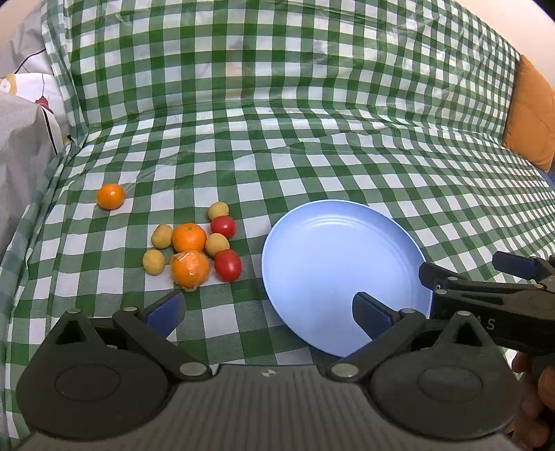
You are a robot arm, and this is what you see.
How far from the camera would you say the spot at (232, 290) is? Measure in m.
Somewhere near 0.26 meters.
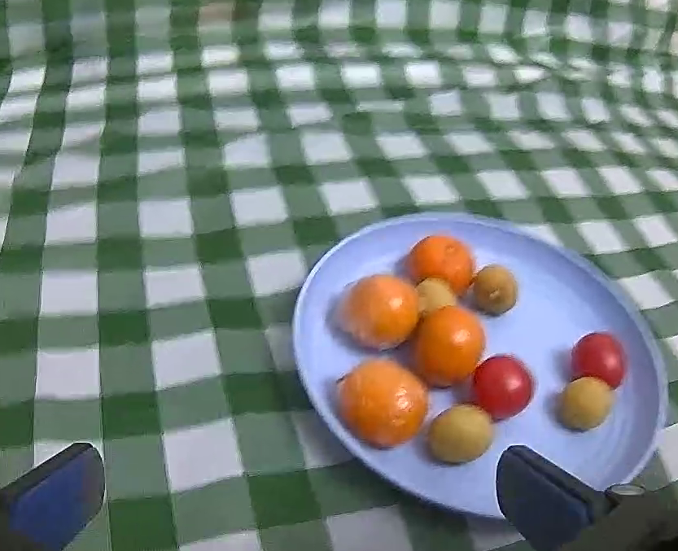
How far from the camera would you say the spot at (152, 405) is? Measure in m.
Somewhere near 0.27 meters.
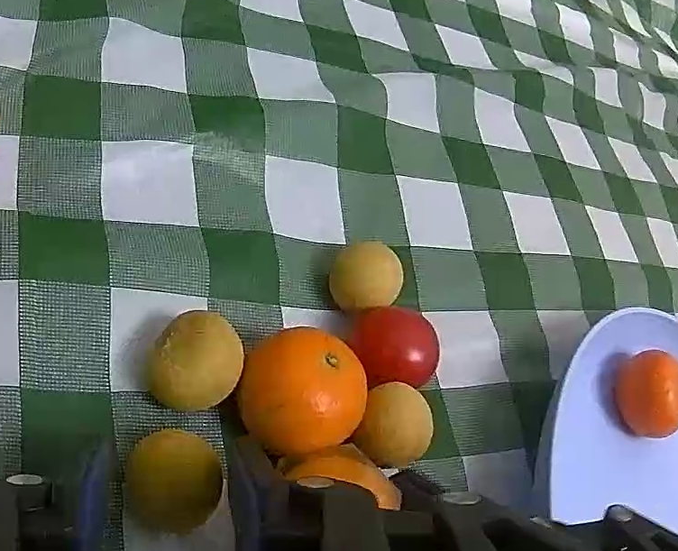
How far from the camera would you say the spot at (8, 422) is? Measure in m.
Somewhere near 0.15 meters.
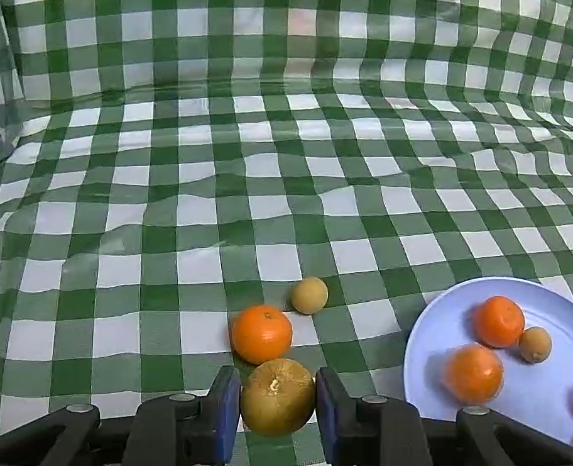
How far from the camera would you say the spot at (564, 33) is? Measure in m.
Somewhere near 0.53 meters.
